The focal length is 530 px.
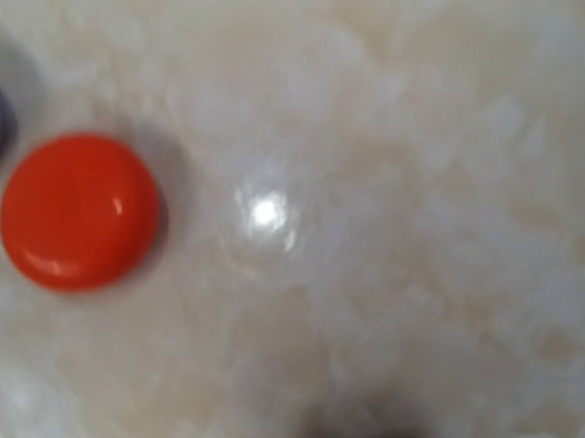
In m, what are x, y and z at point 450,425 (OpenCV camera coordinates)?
(0.046, 0.060, 0.145)

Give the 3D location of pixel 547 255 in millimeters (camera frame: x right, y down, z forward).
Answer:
(79, 11, 155)

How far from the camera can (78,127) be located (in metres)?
0.169

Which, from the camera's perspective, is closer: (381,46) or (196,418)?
(196,418)

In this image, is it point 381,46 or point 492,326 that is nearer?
point 492,326

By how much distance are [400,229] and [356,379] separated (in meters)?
0.046

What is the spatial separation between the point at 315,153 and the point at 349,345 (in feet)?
0.194

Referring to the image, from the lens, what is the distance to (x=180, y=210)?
16.1 cm

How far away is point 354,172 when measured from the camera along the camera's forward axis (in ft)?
0.533

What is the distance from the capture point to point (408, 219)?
0.521 feet

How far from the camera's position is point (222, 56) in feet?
0.567

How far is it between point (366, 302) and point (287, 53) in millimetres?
85

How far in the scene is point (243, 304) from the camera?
154 mm

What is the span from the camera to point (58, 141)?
14.8cm

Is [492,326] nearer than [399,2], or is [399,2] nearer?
[492,326]

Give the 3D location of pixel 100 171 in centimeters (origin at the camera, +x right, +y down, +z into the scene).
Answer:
(-5.4, -1.4, 14.4)

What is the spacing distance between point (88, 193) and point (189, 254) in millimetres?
35

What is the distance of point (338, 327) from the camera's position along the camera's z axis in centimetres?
15.2

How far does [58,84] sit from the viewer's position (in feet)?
0.566

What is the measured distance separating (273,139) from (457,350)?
3.37 inches
